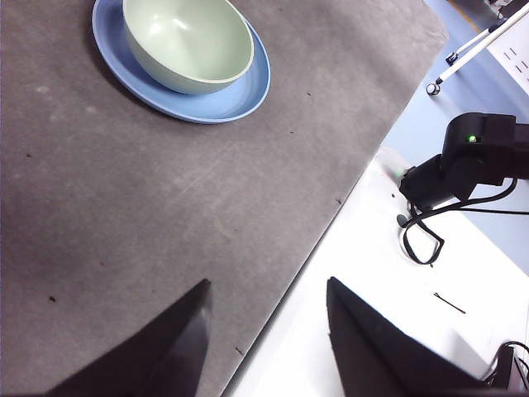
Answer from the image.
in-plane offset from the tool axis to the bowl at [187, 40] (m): left 0.102 and up 0.090
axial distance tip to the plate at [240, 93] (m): 0.366
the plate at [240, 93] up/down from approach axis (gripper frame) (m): up 0.032
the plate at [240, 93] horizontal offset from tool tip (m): left 0.038
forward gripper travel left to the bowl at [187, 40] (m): 0.387
